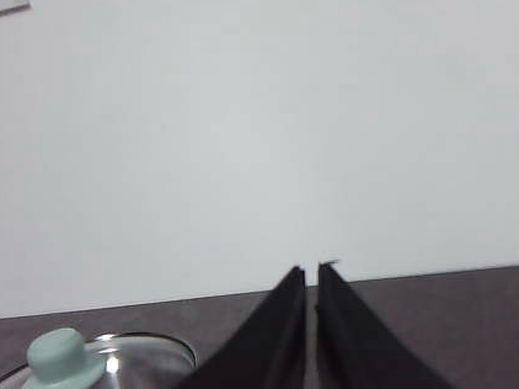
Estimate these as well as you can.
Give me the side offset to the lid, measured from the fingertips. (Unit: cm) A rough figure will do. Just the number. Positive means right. -13
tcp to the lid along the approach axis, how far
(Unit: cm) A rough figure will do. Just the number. 14
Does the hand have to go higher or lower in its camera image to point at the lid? down
